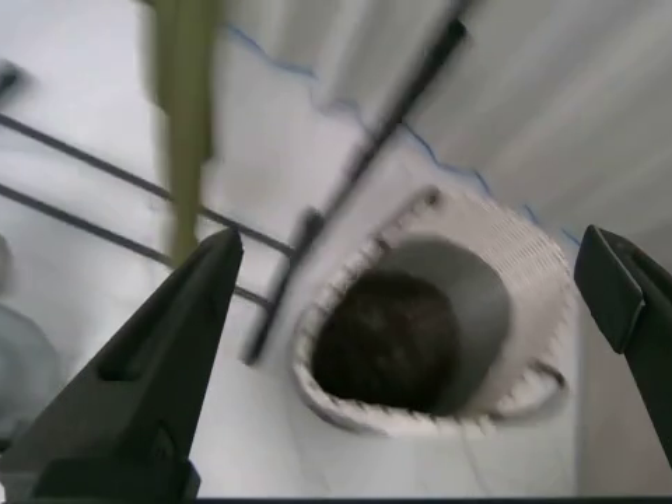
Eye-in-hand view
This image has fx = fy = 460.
Say whether the point at (275, 151) sits closer to the lens than the point at (471, 328) does. (Y/N) Answer: N
Give me the depth of the point at (69, 282). Answer: 93.6 cm
What distance separates the point at (366, 401) from the point at (471, 328)? Answer: 28.6 cm
How far would I have to move to get from the point at (13, 151) to the point at (275, 151) in a straight line? Answer: 56.0 cm
